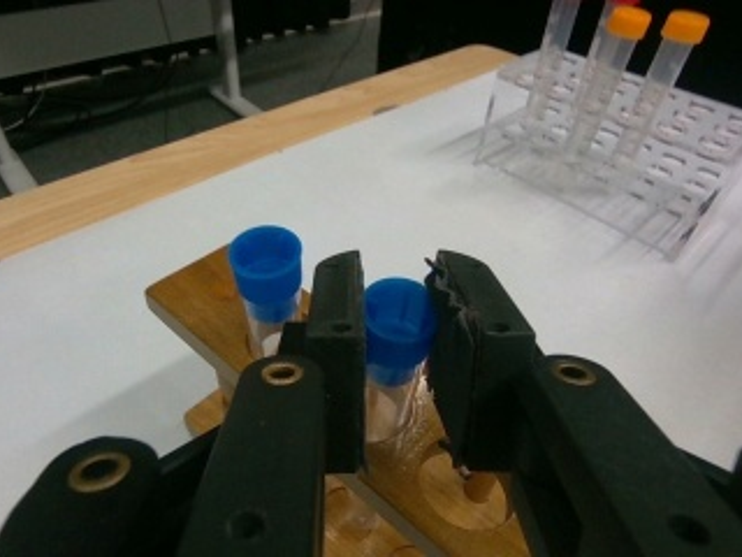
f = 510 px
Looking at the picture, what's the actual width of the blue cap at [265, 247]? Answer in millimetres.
Approximately 15 mm.
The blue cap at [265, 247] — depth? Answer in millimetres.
Approximately 115 mm.
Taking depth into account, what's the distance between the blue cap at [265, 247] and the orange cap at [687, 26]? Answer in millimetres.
Approximately 296 mm.
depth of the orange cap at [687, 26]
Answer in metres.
Approximately 0.278 m.
